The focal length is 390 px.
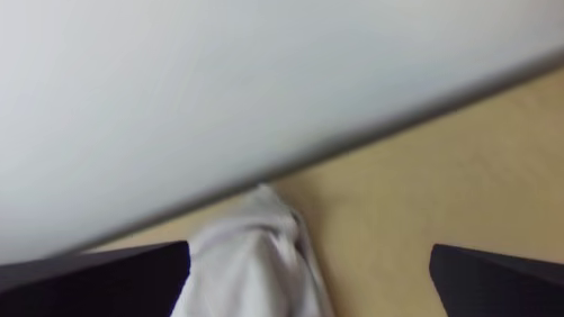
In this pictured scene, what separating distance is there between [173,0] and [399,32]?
0.164 metres

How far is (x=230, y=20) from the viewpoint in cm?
23.9

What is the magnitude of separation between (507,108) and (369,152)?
128 millimetres

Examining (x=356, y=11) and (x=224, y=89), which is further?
(x=224, y=89)

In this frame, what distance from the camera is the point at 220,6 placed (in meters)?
0.229

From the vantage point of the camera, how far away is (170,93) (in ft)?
0.904

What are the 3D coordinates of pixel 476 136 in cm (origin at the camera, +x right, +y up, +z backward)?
(15.9, 1.8, -29.0)

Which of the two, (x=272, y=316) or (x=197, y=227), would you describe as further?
(x=197, y=227)

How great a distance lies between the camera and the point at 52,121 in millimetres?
266

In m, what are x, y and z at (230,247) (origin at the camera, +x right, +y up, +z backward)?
(-0.042, -0.072, -0.304)

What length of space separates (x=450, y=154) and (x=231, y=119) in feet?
0.588

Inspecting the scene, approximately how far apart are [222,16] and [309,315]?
0.215 m

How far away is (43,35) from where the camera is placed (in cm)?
20.9

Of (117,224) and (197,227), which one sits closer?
(197,227)

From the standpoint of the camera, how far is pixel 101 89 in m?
0.256

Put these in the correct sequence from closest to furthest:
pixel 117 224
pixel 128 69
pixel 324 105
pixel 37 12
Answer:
pixel 37 12 → pixel 128 69 → pixel 324 105 → pixel 117 224

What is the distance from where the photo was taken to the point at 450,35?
283 mm

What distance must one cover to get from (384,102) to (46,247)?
0.416m

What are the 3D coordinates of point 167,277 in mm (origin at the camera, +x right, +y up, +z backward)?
(-30, -30, -92)

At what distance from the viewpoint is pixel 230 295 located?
291mm

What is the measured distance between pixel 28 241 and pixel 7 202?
0.081 m

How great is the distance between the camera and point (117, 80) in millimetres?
254

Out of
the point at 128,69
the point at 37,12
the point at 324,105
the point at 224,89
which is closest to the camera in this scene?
the point at 37,12
